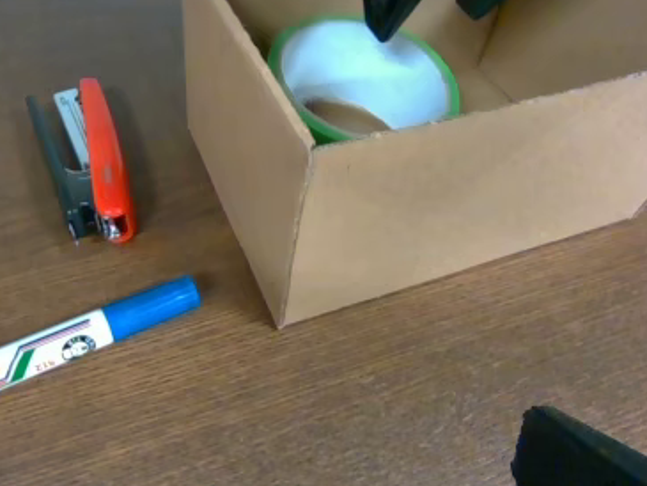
Taking 10 cm as the threshold, is the surface at (413, 259) beyond it from the camera? yes
What depth would a depth sensor at the camera report for the surface at (518, 318)? Round it. Tell me briefly. I'd estimate 26 cm.
Which is farther from the spot the photo was taken from, the surface at (575, 392) or the surface at (93, 437)? Tell me briefly. The surface at (575, 392), by depth.
Which is the closer of the two, the surface at (77, 105) or the surface at (206, 311)? Tell me briefly. It's the surface at (206, 311).
Guess how far the surface at (245, 431) is from the lens. Round it. Tell me briefly. The surface at (245, 431) sits about 21 cm away.
Estimate, in the real 3D scene, the distance from the surface at (245, 431) to the surface at (93, 437). Round it. Tell me briefly. Approximately 6 cm.
